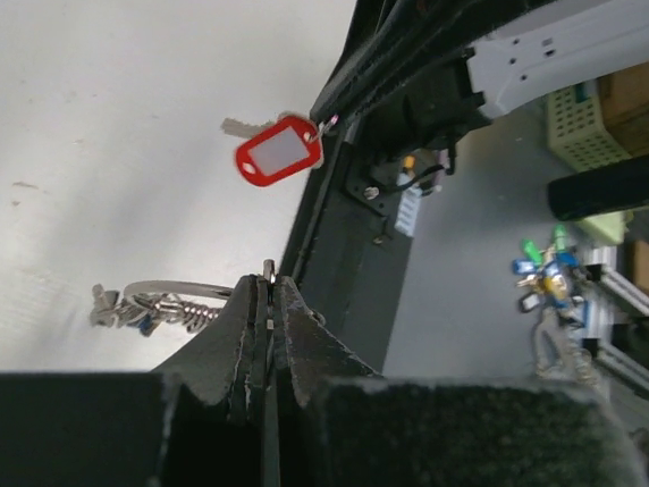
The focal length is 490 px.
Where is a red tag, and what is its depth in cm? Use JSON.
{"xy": [279, 151], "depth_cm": 19.3}
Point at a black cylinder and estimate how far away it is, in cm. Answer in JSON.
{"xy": [634, 179], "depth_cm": 67.2}
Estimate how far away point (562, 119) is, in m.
0.792
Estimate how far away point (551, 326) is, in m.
0.703
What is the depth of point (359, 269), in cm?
53.7
